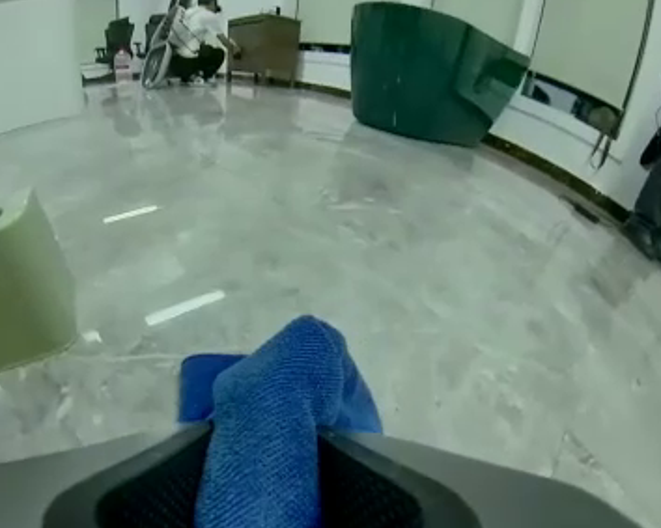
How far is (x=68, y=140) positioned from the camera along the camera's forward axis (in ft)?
1.897

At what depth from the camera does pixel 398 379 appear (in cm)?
22.1

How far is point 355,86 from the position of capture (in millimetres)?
1269

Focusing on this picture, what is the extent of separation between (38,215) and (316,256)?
0.274 meters

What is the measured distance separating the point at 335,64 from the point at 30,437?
3.673 metres

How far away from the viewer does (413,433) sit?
0.186 meters

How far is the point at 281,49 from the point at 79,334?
3.706 metres

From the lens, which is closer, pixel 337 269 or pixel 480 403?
pixel 480 403

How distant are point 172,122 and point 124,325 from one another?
0.925m

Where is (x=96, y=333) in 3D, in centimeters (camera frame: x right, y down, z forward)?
(-18.7, 5.5, 17.4)

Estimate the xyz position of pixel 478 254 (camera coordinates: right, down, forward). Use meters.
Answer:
(0.237, -0.017, 0.446)

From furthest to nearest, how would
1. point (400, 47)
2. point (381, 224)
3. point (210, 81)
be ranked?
point (210, 81)
point (400, 47)
point (381, 224)

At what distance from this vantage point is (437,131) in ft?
4.313

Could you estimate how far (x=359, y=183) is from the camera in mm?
579

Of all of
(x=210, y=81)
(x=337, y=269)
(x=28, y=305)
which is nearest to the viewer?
(x=28, y=305)

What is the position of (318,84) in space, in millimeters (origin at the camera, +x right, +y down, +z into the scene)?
(-66, -2145, 3152)

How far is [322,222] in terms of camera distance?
403 mm

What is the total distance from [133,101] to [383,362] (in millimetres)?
1869

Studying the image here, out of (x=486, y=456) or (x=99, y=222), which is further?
(x=99, y=222)

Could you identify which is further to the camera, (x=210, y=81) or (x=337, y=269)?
(x=210, y=81)

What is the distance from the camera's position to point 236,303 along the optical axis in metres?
0.243

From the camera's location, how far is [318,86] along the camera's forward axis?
315.9 cm

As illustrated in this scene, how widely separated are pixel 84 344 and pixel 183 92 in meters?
2.222
